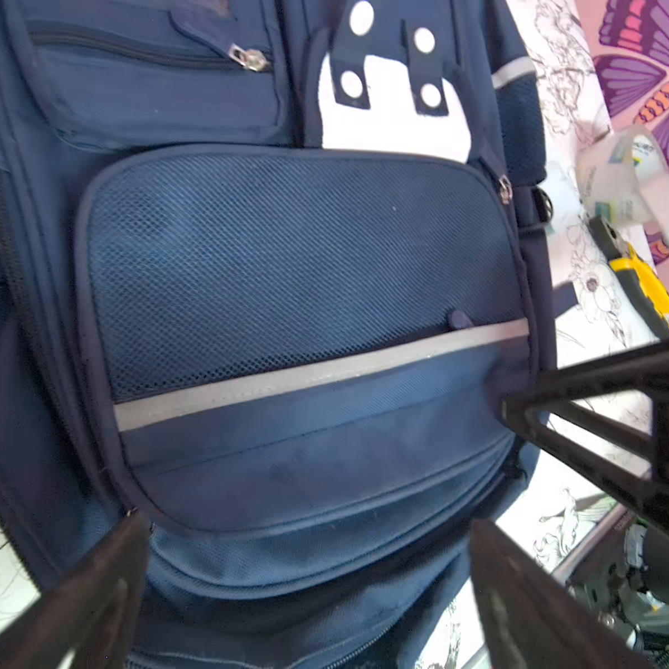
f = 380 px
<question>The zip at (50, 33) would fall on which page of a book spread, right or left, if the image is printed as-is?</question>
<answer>left</answer>
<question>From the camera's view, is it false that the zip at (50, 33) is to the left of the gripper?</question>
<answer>no</answer>
